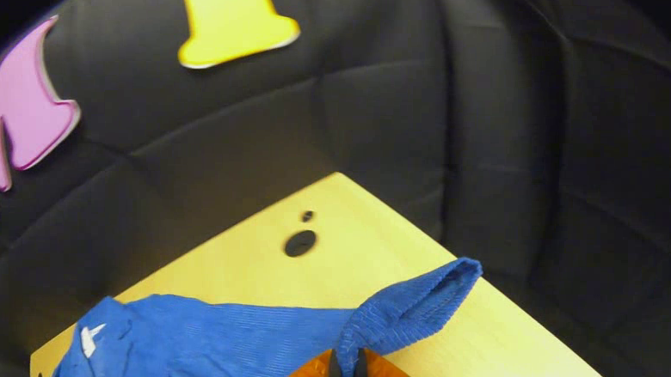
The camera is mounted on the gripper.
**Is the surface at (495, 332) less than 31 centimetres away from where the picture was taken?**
Yes

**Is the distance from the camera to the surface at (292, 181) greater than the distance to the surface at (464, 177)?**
No

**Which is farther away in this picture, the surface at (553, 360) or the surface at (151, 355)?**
surface at (151, 355)

